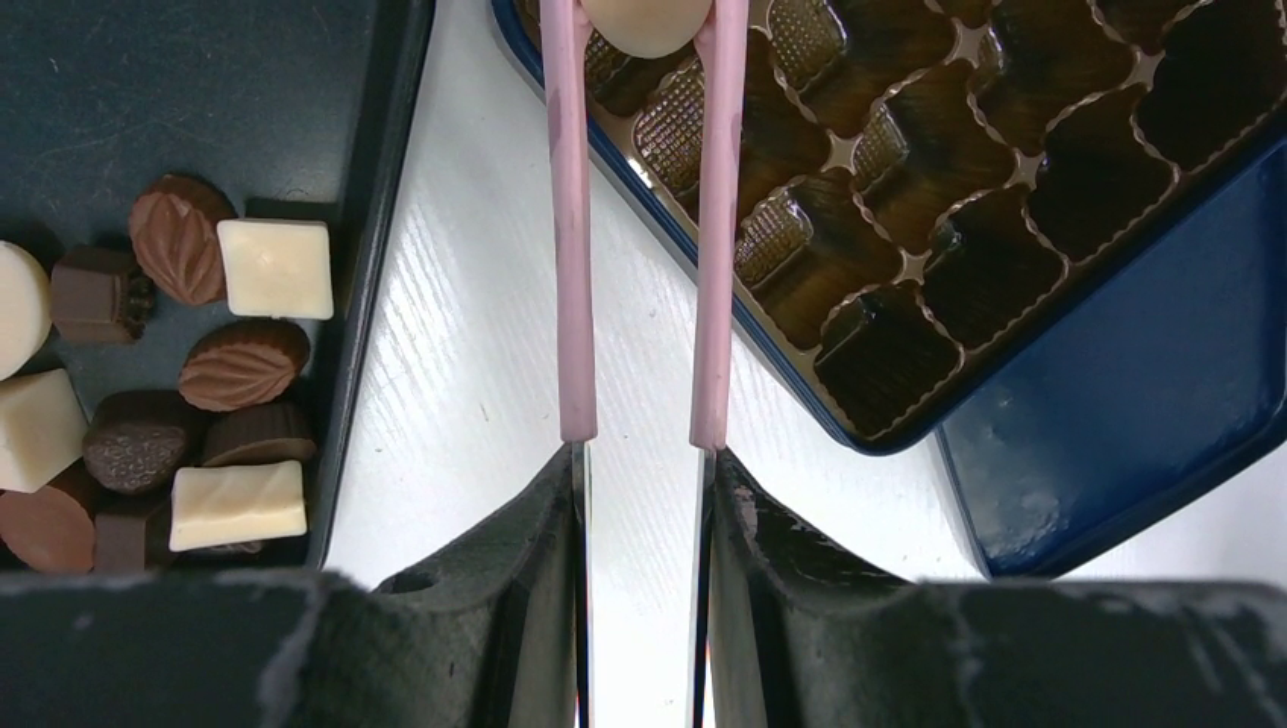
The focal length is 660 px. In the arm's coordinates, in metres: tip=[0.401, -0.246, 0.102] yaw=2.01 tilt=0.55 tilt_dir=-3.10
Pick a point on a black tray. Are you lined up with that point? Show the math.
Black tray: pixel (248, 94)
Where the gripper would land: (588, 328)
Offset right in the picture ≈ -0.090 m
Offset up in the picture ≈ 0.077 m
Picture right, in the arm's axes = (cos(yaw), sin(yaw)) = (cos(2.01), sin(2.01)) = (-0.425, 0.905)
Picture up, in the arm's axes = (-sin(yaw), cos(yaw)) = (-0.905, -0.425)
Move = offset right × picture right + offset up × picture up = -0.090 × (-0.425, 0.905) + 0.077 × (-0.905, -0.425) = (-0.031, -0.114) m
New position = tip + move = (0.401, -0.246) + (-0.031, -0.114) = (0.370, -0.360) m
Length of the move = √((-0.031)² + (-0.114)²) = 0.118 m
Lined up (within 0.02 m)? 0.118 ≥ 0.02, so no
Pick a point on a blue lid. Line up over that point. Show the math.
Blue lid: pixel (1128, 413)
Where the gripper would land: (588, 328)
Offset right in the picture ≈ 0.258 m
Offset up in the picture ≈ -0.066 m
Picture right, in the arm's axes = (cos(yaw), sin(yaw)) = (cos(2.01), sin(2.01)) = (-0.425, 0.905)
Picture up, in the arm's axes = (-sin(yaw), cos(yaw)) = (-0.905, -0.425)
Move = offset right × picture right + offset up × picture up = 0.258 × (-0.425, 0.905) + (-0.066) × (-0.905, -0.425) = (-0.050, 0.262) m
New position = tip + move = (0.401, -0.246) + (-0.050, 0.262) = (0.351, 0.016) m
Length of the move = √((-0.050)² + 0.262²) = 0.267 m
Lined up to begin with (within 0.02 m)? 0.267 ≥ 0.02, so no
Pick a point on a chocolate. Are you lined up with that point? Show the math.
Chocolate: pixel (243, 364)
Where the gripper would land: (588, 328)
Offset right in the picture ≈ -0.104 m
Offset up in the picture ≈ 0.002 m
Picture right, in the arm's axes = (cos(yaw), sin(yaw)) = (cos(2.01), sin(2.01)) = (-0.425, 0.905)
Picture up, in the arm's axes = (-sin(yaw), cos(yaw)) = (-0.905, -0.425)
Move = offset right × picture right + offset up × picture up = -0.104 × (-0.425, 0.905) + 0.002 × (-0.905, -0.425) = (0.042, -0.095) m
New position = tip + move = (0.401, -0.246) + (0.042, -0.095) = (0.443, -0.341) m
Length of the move = √(0.042² + (-0.095)²) = 0.104 m
Lined up (within 0.02 m)? 0.104 ≥ 0.02, so no
